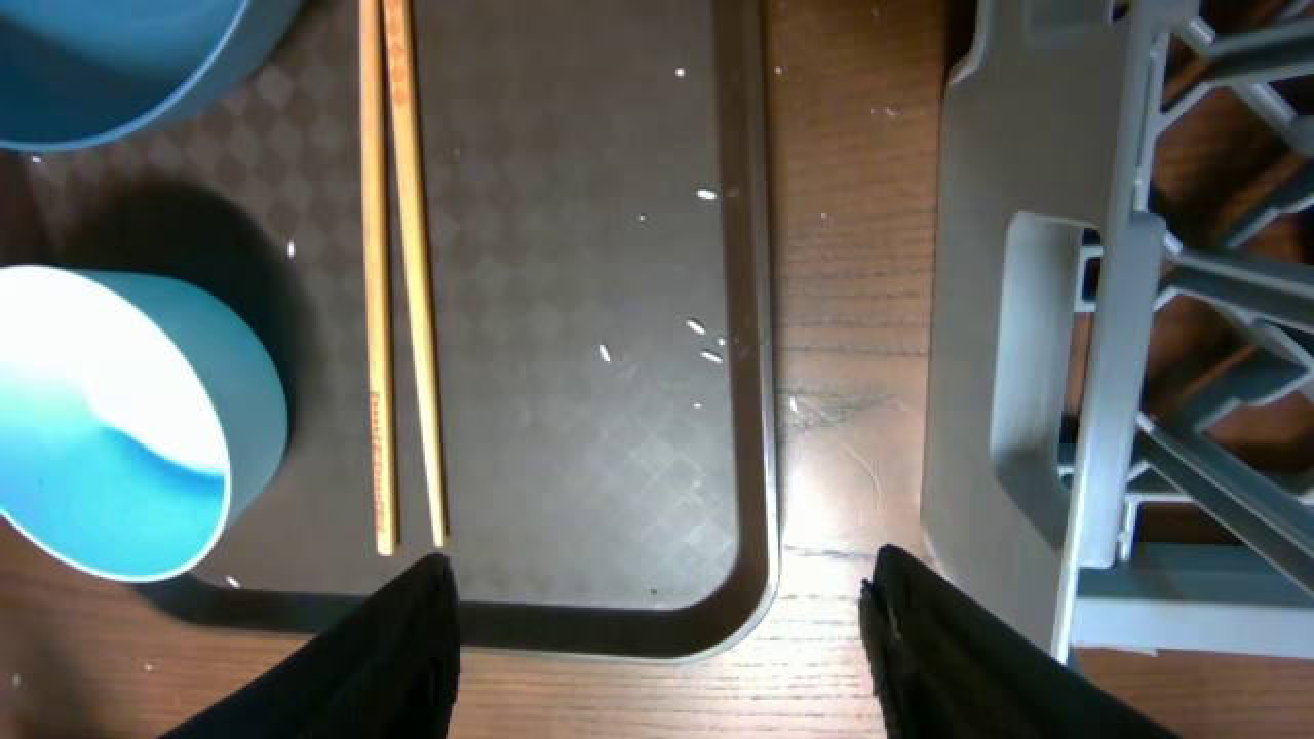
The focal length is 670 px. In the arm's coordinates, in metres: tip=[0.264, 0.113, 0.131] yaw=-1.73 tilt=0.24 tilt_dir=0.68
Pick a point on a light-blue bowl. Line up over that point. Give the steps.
Light-blue bowl: at (116, 64)
Spot straight below the gripper: (728, 362)
Error right in the image: about -0.216 m
Error up in the image: about 0.098 m
Image right, in the arm's axes = (cos(yaw), sin(yaw)) = (cos(-1.73), sin(-1.73)) = (-0.159, -0.987)
Image up, in the arm's axes = (-sin(yaw), cos(yaw)) = (0.987, -0.159)
Move = error right * image right + error up * image up = -0.216 * (-0.159, -0.987) + 0.098 * (0.987, -0.159) = (0.131, 0.198) m
New position = tip + move = (0.264, 0.113) + (0.131, 0.198) = (0.395, 0.311) m
Length of the move = sqrt(0.131^2 + 0.198^2) = 0.237 m
Lined up already (within 0.02 m)? 0.237 >= 0.02, so no
